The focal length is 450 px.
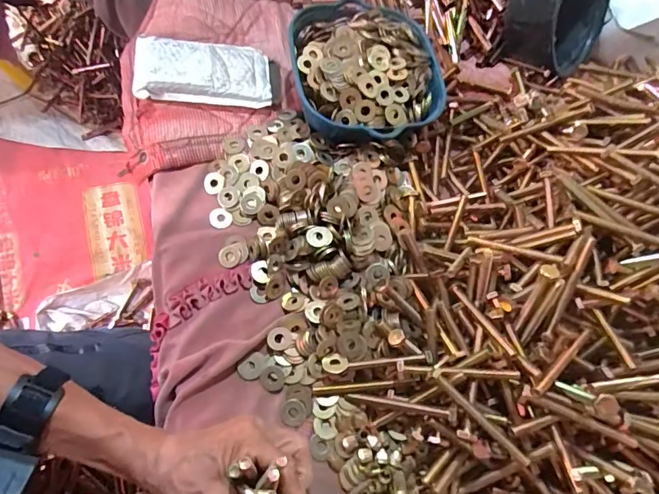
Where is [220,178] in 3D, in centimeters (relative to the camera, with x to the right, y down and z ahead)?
(-12.7, -8.0, 51.8)

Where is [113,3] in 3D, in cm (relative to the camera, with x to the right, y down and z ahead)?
(-36.2, -40.7, 72.8)

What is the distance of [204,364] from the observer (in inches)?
17.10

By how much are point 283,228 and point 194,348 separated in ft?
0.515

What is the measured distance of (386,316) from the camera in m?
0.482

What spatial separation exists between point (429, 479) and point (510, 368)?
12.2 centimetres

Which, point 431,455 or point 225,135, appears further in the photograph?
point 225,135

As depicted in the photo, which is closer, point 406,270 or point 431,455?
point 431,455

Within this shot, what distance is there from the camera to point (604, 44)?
732 millimetres

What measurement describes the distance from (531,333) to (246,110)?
0.401 meters

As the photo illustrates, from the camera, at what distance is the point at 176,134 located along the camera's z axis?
518mm

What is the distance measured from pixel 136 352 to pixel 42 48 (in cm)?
91.5

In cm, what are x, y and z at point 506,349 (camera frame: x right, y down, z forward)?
(15.9, 9.3, 42.9)

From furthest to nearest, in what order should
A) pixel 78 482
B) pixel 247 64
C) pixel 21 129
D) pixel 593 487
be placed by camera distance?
pixel 21 129, pixel 78 482, pixel 247 64, pixel 593 487

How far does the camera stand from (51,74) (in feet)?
3.213

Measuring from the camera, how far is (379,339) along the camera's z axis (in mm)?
462

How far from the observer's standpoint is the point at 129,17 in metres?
0.755

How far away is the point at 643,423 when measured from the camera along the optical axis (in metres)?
0.433

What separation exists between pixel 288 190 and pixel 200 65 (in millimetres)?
194

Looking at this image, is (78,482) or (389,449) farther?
(78,482)

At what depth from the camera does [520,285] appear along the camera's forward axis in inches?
18.53

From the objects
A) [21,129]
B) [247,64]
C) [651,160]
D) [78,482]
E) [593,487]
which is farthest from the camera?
[21,129]

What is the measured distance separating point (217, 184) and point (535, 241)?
0.347 metres
